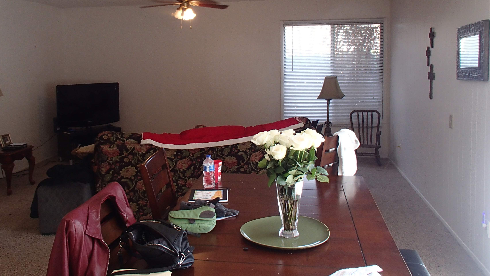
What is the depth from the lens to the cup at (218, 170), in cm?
296.5
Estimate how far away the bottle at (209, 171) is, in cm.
279.6
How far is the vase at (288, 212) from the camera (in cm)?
198.2
